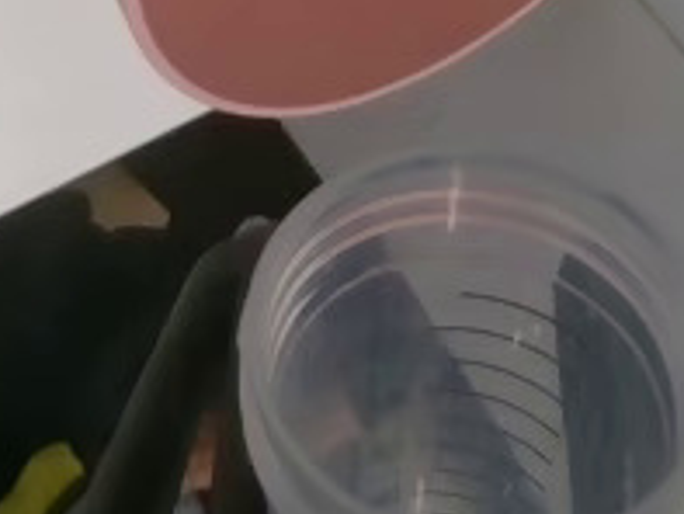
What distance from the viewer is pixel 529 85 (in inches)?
20.23

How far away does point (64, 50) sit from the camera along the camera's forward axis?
1.074 ft

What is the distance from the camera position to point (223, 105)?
9.78 inches

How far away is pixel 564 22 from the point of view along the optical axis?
0.476 m

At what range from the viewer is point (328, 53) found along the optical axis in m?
0.279

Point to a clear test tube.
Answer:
(477, 432)

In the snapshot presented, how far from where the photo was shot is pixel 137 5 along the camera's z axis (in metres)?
0.202

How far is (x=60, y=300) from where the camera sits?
0.802 metres
